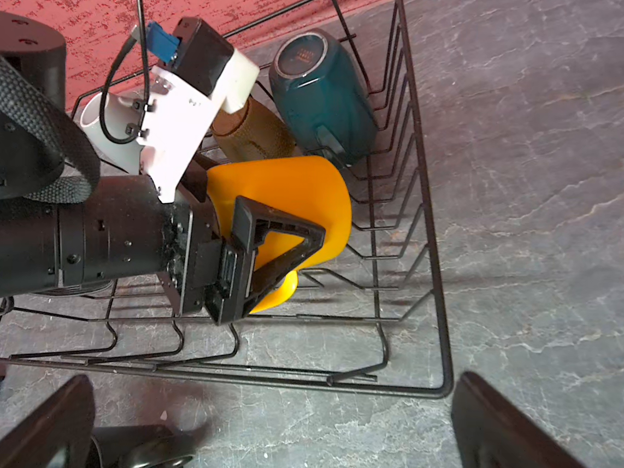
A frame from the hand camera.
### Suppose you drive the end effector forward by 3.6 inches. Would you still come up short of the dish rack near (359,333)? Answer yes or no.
yes

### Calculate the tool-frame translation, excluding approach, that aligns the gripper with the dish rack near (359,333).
right: 3.4 inches, down: 6.7 inches

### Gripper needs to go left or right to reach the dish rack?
right

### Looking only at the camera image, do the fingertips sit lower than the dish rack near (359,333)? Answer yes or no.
yes

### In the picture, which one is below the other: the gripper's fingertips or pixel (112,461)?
pixel (112,461)

